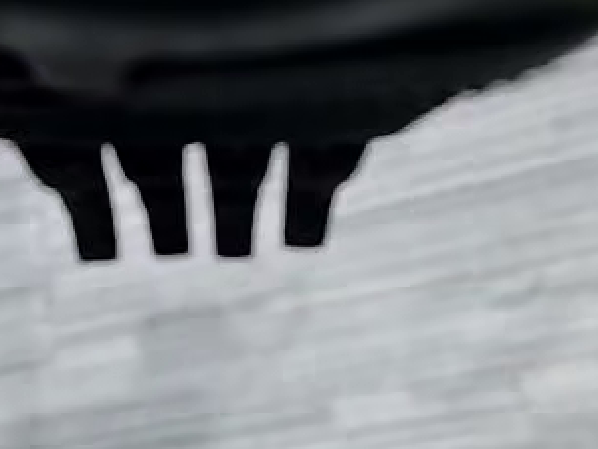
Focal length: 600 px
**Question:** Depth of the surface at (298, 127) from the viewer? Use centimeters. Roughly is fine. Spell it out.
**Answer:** Eight centimetres

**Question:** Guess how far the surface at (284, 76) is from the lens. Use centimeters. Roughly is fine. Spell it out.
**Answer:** Six centimetres

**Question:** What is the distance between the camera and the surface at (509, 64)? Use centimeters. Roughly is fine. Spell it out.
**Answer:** Seven centimetres

